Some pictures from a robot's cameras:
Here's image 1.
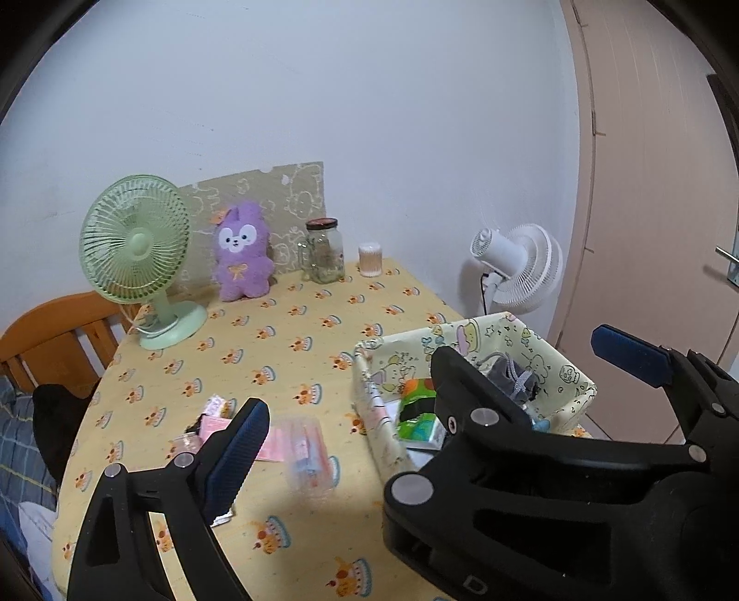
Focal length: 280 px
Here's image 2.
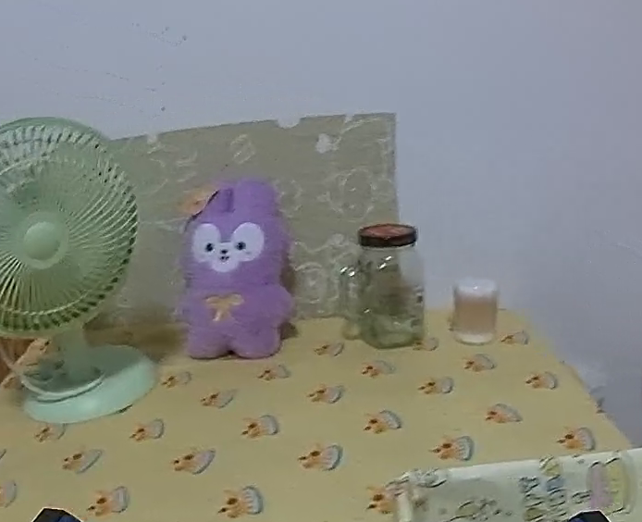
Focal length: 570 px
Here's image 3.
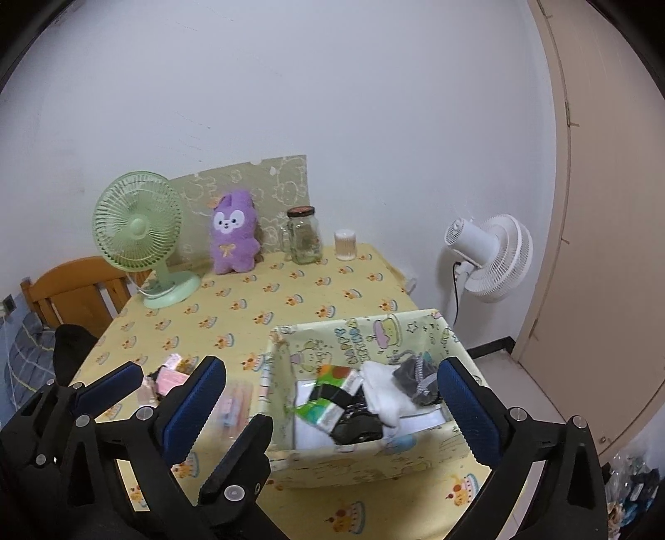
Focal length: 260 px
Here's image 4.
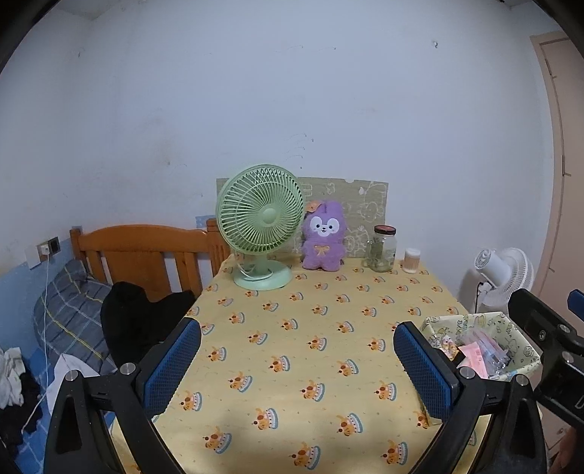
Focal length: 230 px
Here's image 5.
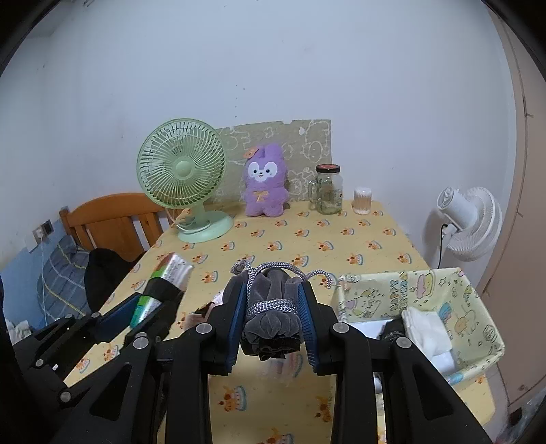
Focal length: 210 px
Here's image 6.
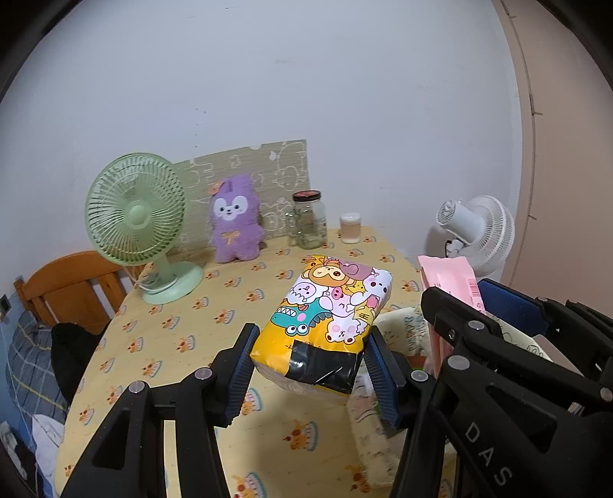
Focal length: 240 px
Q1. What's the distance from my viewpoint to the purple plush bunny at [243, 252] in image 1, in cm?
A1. The purple plush bunny at [243, 252] in image 1 sits about 55.2 cm away.

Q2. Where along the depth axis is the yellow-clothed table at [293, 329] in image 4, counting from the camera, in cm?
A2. Roughly 44.9 cm.

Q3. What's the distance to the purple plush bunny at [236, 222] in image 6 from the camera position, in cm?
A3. 54.6 cm.

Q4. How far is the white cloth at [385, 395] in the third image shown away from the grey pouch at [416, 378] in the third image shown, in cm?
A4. ~3.5 cm

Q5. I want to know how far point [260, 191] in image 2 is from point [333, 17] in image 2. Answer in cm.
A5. Around 24.9 cm.

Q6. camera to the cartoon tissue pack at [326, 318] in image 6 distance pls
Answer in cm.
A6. I'd estimate 10.7 cm.

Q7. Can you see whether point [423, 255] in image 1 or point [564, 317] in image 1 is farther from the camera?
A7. Point [564, 317] in image 1 sits farther back.

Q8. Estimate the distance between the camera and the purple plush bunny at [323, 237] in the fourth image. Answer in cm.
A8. Maybe 69.8 cm.

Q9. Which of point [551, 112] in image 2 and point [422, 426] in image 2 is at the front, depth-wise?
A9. Pretty sure it's point [422, 426] in image 2.

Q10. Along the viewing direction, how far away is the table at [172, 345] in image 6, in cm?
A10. It's 33.8 cm away.

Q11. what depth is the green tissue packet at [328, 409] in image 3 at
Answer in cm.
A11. Looks like 22.9 cm.

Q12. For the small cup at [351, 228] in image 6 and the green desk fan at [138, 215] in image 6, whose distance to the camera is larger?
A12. The small cup lies farther out.

